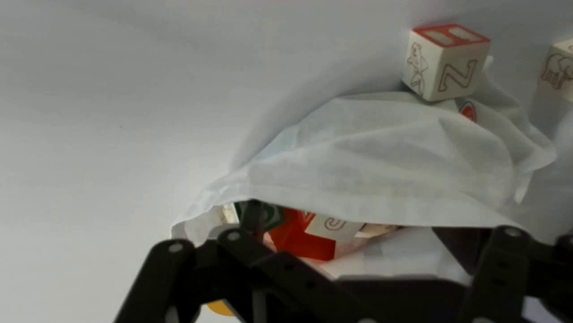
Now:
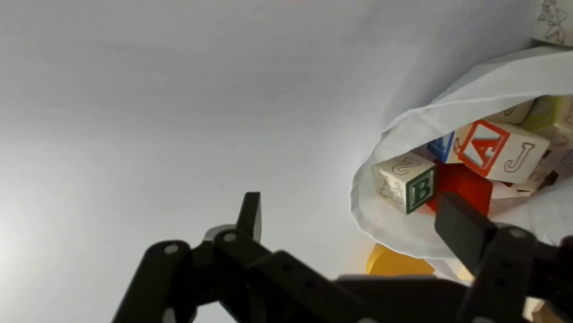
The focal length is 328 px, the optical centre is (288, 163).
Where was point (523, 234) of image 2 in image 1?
on the gripper
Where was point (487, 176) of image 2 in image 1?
[306, 230]
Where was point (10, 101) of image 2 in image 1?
out of view
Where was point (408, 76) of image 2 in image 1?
[253, 95]
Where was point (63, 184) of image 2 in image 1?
out of view
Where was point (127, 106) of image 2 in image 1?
out of view
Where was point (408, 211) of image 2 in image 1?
hidden
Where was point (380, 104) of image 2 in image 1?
[218, 121]
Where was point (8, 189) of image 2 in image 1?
out of view
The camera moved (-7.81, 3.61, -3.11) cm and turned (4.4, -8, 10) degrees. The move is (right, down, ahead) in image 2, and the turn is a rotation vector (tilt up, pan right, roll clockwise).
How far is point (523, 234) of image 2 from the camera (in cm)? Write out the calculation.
Same point in image 1: it moves with the camera, so can't triangulate
Depth by eye ≈ 11.4 cm
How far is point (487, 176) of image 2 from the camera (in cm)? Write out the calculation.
Same point in image 1: (306, 230)
Lens distortion: small
Corrected for the turn = (306, 230) rotated by (-4.4, 8, -10) degrees = (367, 250)
Disparity in x = 367 - 487 = -120 px
Pixels from centre = 367 - 288 = 79 px
Depth = (focal length · move right - pixels from centre · move ahead) / disparity = (328 · (-7.81) - 79 · (-3.11)) / (-120) = (-2561.68 - (-245.69)) / (-120) = -2315.99 / (-120) = 19.3 cm
